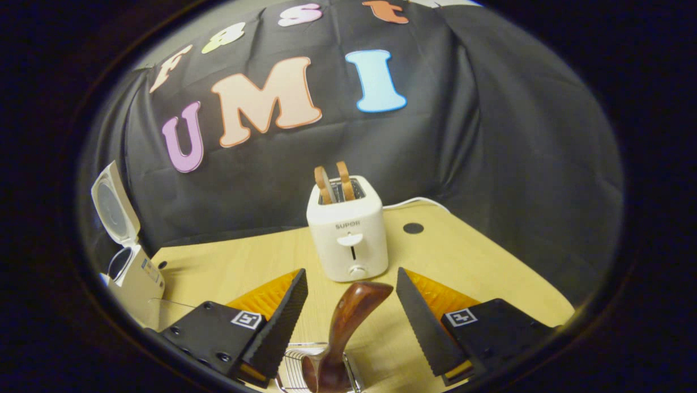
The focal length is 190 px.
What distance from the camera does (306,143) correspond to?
1.825ft

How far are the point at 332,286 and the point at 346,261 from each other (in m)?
0.083

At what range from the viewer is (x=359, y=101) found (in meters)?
0.521

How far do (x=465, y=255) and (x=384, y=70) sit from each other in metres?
0.684

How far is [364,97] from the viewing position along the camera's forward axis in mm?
516

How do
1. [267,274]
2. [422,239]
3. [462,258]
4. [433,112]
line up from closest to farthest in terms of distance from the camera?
[462,258] → [267,274] → [422,239] → [433,112]

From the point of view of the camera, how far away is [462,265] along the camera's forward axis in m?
0.292

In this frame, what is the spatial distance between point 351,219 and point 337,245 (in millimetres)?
55

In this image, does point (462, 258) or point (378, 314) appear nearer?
point (378, 314)

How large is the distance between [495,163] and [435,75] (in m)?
0.438

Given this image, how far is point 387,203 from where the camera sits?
24.34 inches

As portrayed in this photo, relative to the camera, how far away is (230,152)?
0.528 metres

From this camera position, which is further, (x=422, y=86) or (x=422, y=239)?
(x=422, y=86)

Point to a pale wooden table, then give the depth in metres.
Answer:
[472, 258], 0.302 metres

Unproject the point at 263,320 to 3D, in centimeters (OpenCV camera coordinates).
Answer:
(-4.4, 7.0, 6.4)

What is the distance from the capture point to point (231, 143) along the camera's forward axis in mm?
517

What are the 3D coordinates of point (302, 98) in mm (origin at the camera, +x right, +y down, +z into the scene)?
(-152, -364, 504)

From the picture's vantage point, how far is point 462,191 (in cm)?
60.7
